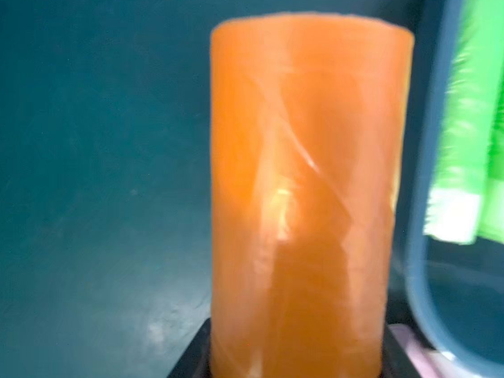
Which way should the gripper move sideways to get away from the labelled green roll seen at x=458, y=180, left or right?
=> Left.
Which horizontal direction does the orange roll seen at x=308, y=73 take toward the labelled green roll seen at x=458, y=180 in this image, right or left?
=> Right.
Which direction on screen, down or up, brings the labelled green roll seen at x=458, y=180 to the orange roll seen at x=308, y=73?
=> Up.
If the gripper moves 10 centimetres straight forward, do its fingertips undershoot the position level with the labelled green roll seen at x=458, y=180? Answer yes or no.
=> No.
Is the orange roll seen at x=308, y=73 supposed to come closer to the camera or go farther from the camera to get to the labelled green roll seen at x=458, y=180?
=> Farther.
